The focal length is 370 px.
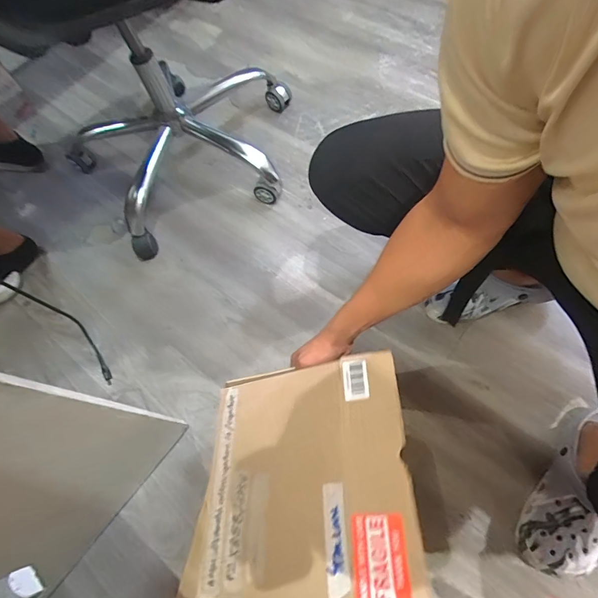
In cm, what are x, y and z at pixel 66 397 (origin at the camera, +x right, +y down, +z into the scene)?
(-23.5, 10.0, 38.0)

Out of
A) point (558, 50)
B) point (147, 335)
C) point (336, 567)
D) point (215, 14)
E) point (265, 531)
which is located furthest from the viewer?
point (215, 14)

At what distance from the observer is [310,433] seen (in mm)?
458

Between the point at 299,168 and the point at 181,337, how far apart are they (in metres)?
0.503

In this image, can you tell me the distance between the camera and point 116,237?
0.889m

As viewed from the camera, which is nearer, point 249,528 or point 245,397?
point 249,528

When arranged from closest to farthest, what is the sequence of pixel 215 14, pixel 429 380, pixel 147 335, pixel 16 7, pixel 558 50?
pixel 558 50, pixel 16 7, pixel 429 380, pixel 147 335, pixel 215 14

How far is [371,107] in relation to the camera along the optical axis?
102.3 centimetres

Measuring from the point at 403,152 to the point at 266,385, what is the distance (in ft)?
1.188

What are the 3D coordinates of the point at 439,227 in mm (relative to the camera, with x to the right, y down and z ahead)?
(152, -78, 403)

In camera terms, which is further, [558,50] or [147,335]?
[147,335]

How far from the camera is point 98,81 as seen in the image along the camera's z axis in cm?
100.7

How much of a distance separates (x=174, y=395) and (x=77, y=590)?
335 millimetres

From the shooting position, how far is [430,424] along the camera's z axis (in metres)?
0.670

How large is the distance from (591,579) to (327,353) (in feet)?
1.680

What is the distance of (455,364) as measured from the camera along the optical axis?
28.45 inches

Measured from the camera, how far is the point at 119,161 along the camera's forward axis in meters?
0.931

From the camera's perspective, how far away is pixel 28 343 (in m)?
0.772

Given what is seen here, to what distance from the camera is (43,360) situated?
0.761 metres

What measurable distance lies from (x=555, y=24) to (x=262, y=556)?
19.76 inches

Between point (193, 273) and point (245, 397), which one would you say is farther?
point (193, 273)

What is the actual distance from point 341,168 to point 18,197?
2.806 feet

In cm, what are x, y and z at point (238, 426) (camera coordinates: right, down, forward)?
(-8.3, 17.5, 51.1)
